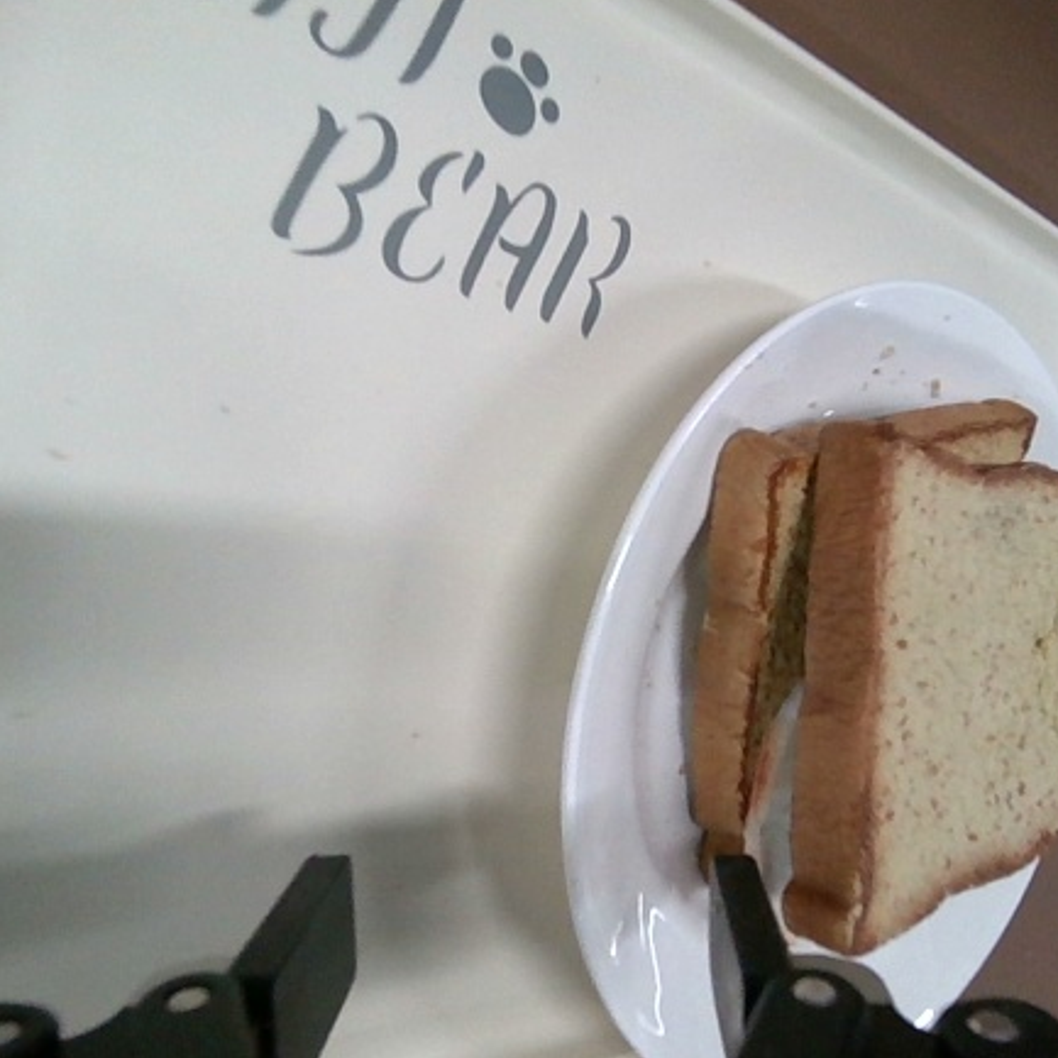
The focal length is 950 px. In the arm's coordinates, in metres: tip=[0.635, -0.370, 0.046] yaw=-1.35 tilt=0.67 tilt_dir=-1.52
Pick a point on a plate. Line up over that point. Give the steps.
Plate: pixel (893, 345)
Where the gripper would land: (392, 793)
Error right in the picture ≈ 0.131 m
Error up in the picture ≈ 0.094 m
Picture right, in the arm's axes = (cos(yaw), sin(yaw)) = (cos(-1.35), sin(-1.35)) = (0.219, -0.976)
Picture up, in the arm's axes = (-sin(yaw), cos(yaw)) = (0.976, 0.219)
Move = error right × picture right + error up × picture up = 0.131 × (0.219, -0.976) + 0.094 × (0.976, 0.219) = (0.120, -0.107) m
Target = tip + move = (0.635, -0.370) + (0.120, -0.107) = (0.755, -0.477) m
Length of the move = √(0.120² + (-0.107)²) = 0.161 m
Already lined up (within 0.02 m)? 0.161 ≥ 0.02, so no
